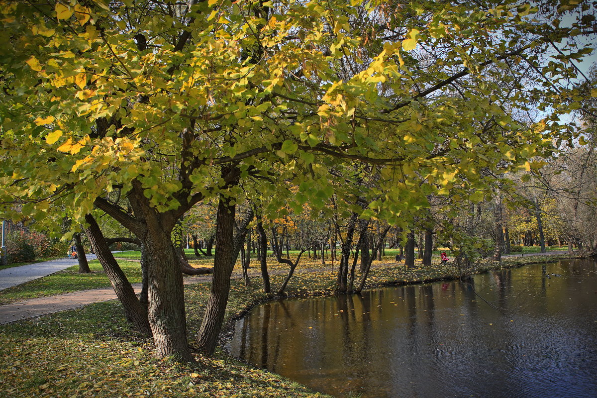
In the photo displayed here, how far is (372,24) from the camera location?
5.57m

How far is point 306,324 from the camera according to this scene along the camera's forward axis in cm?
1091

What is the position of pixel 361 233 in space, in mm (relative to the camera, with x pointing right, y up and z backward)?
(2337, -1274, -14164)

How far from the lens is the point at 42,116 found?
3.83 meters

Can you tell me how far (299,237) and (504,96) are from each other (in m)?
23.7

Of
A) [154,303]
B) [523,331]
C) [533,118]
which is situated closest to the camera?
[154,303]

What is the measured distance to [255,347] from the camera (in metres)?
8.89

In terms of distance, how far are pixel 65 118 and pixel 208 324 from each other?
4.17 m

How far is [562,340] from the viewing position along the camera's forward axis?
9242 millimetres

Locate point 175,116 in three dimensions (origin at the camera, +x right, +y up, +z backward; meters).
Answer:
(-1.02, 0.69, -3.20)

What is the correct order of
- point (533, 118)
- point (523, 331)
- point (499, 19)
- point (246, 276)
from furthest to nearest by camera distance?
point (246, 276)
point (523, 331)
point (533, 118)
point (499, 19)

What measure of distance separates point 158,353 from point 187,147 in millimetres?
3014

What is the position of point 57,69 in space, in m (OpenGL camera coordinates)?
(-1.78, 0.96, -2.84)

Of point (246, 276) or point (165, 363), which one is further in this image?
point (246, 276)

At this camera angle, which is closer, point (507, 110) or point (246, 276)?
point (507, 110)

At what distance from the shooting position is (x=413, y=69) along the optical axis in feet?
18.1

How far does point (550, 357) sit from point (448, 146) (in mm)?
6583

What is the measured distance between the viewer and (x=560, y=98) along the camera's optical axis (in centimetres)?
442

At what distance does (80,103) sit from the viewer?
3131mm

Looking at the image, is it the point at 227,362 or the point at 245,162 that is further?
the point at 227,362

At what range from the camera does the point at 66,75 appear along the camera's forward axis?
2861 millimetres

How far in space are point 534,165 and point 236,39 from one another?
2639 millimetres

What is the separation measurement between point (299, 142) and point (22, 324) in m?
7.04
